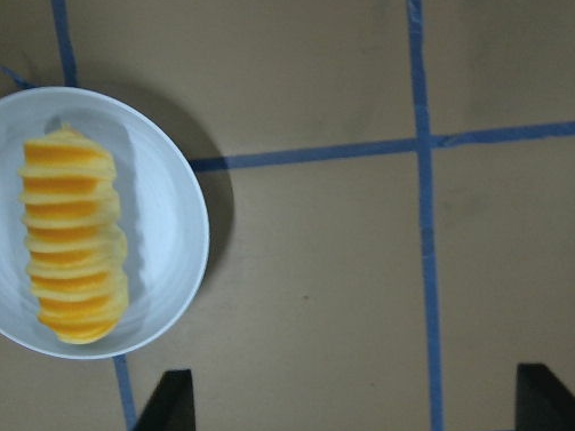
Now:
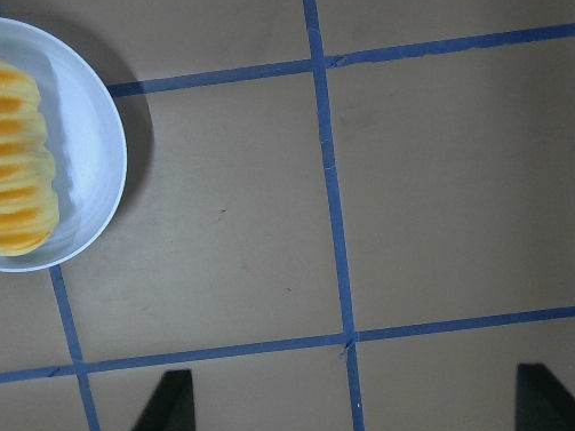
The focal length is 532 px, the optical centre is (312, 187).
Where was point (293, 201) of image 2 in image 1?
[385, 291]
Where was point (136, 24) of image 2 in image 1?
[223, 95]
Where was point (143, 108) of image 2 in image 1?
[226, 184]
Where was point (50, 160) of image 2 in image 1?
[123, 240]
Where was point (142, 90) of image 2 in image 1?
[226, 166]
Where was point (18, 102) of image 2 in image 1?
[94, 181]
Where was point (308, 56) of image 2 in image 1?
[412, 135]
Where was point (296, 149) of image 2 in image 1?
[392, 235]
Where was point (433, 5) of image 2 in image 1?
[559, 83]
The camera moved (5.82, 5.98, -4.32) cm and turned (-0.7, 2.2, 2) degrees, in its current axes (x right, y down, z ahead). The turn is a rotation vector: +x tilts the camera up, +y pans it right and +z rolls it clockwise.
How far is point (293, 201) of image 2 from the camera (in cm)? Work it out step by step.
In image 1: (385, 291)
Lens distortion: small
Without the rotation = (385, 291) rotated by (0.7, -2.2, -2) degrees = (368, 282)
Parallax in y = 282 - 201 = 81 px
Pixels from centre = 282 - 187 = 95 px
Depth = (focal length · move down - pixels from centre · move ahead) / parallax = (532 · 5.98 - 95 · (-4.32)) / 81 = (3181.36 - (-410.4)) / 81 = 3591.76 / 81 = 44.3 cm
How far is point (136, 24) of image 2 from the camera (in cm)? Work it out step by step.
In image 1: (223, 95)
Lens distortion: small
Without the rotation = (223, 95) rotated by (0.7, -2.2, -2) degrees = (198, 91)
Parallax in y = 91 - 24 = 67 px
Pixels from centre = 91 - 187 = -96 px
Depth = (focal length · move down - pixels from centre · move ahead) / parallax = (532 · 5.98 - (-96) · (-4.32)) / 67 = (3181.36 - 414.72) / 67 = 2766.64 / 67 = 41.3 cm
